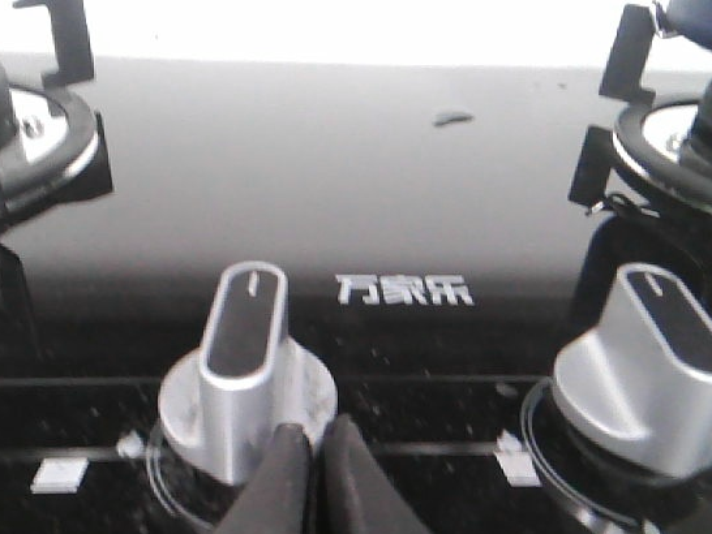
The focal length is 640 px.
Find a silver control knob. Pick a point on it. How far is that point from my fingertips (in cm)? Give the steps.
Where the fingertips would meet: at (315, 468), depth ≈ 11.6 cm
Silver control knob: at (248, 380), depth ≈ 13.6 cm
Forward = object depth - fingertip depth = 13.6 - 11.6 = 2.0 cm
Right of the fingertips ≈ -1.4 cm
Down from the fingertips ≈ -1.3 cm
Distance = √(forward² + right² + down²) = √(2.0² + (-1.4)² + (-1.3)²) = 2.8 cm
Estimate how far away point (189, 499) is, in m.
0.16
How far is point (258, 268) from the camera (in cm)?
17.0
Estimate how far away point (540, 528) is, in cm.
15.5
